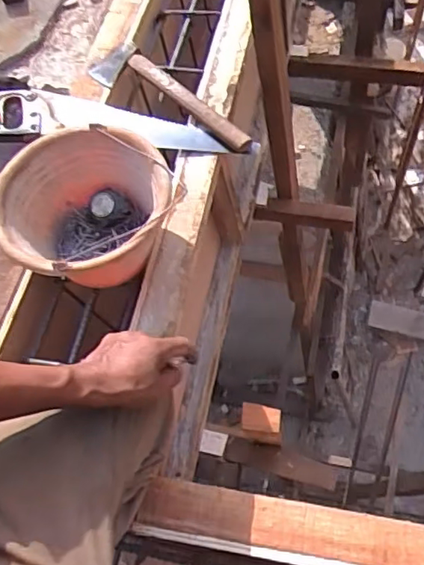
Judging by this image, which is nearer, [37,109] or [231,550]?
[231,550]

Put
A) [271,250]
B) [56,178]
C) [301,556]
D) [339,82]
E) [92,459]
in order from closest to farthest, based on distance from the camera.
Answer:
[92,459]
[301,556]
[56,178]
[339,82]
[271,250]

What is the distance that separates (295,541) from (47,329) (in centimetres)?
52.0

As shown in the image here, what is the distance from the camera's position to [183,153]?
37.36 inches

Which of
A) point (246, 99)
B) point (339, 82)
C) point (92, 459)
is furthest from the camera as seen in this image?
point (339, 82)

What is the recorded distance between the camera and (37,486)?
0.590 metres

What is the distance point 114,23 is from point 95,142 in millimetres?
348

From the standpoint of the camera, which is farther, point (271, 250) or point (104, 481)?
point (271, 250)

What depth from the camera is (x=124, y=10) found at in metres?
1.101

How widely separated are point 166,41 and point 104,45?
0.148 metres

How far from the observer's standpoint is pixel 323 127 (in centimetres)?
207.7

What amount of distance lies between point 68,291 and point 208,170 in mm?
325

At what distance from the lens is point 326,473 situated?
1.116 m

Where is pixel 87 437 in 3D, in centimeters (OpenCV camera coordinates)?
(-13.2, 16.4, 63.5)

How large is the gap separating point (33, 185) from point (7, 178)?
5.3 cm

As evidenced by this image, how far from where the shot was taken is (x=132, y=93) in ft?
3.357

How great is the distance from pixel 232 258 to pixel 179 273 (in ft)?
1.297

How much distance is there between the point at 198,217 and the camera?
0.912 metres

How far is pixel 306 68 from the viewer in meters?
1.535

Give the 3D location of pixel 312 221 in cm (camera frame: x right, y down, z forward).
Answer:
(24.2, -14.7, 135.1)

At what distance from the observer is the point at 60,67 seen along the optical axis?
161.2 centimetres

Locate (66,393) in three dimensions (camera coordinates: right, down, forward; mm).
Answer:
(-144, 110, 593)

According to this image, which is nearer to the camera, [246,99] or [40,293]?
[40,293]
